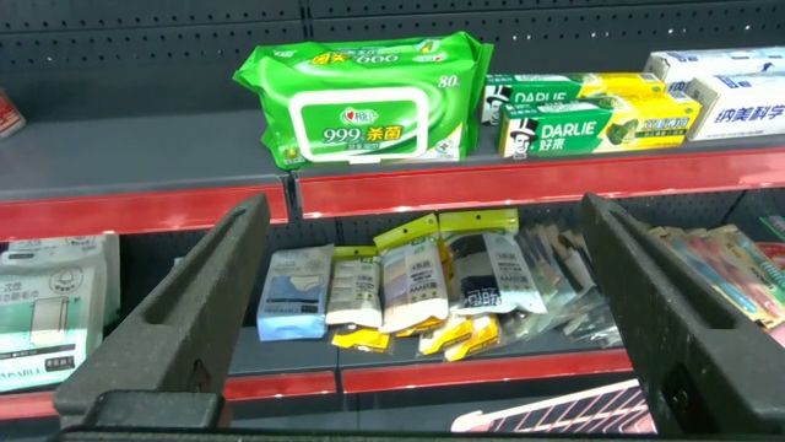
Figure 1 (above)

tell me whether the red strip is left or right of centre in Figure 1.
Left

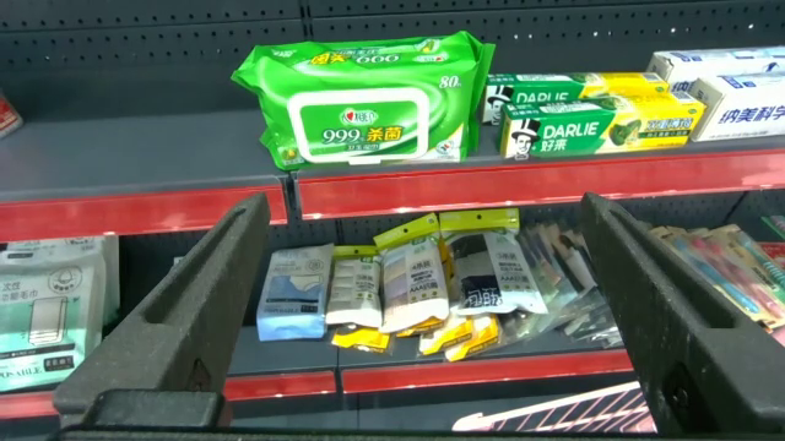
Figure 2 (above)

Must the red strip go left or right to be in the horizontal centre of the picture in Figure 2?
Right

